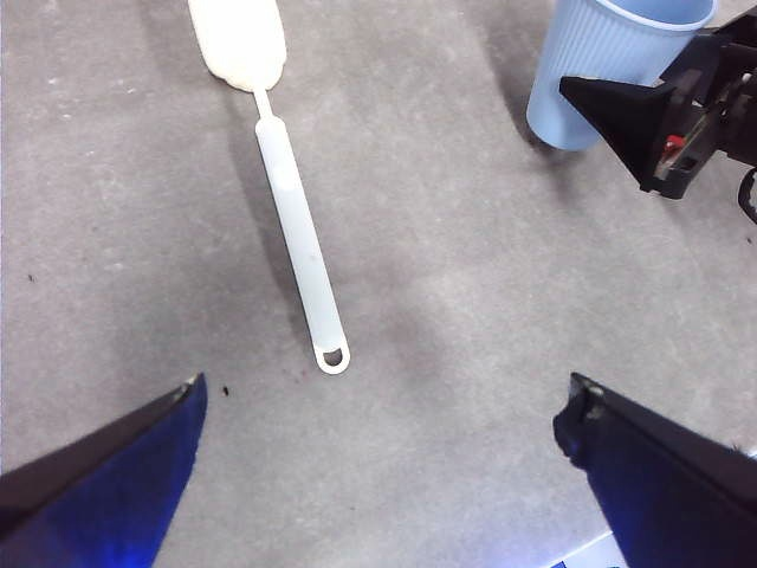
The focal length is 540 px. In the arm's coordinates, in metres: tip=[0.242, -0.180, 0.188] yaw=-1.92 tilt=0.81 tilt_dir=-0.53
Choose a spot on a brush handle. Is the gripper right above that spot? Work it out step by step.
Brush handle: at (297, 225)
Where the gripper would land: (326, 470)
Offset right in the image ≈ -0.025 m
Offset up in the image ≈ 0.137 m
Image right, in the arm's axes = (cos(yaw), sin(yaw)) = (cos(-1.92), sin(-1.92)) = (-0.342, -0.940)
Image up, in the arm's axes = (-sin(yaw), cos(yaw)) = (0.940, -0.342)
Move = offset right × image right + offset up × image up = -0.025 × (-0.342, -0.940) + 0.137 × (0.940, -0.342) = (0.137, -0.023) m
Goal = tip + move = (0.242, -0.180) + (0.137, -0.023) = (0.379, -0.203) m
Distance to move = √(0.137² + (-0.023)²) = 0.139 m
Lined up (within 0.02 m)? 0.139 ≥ 0.02, so no
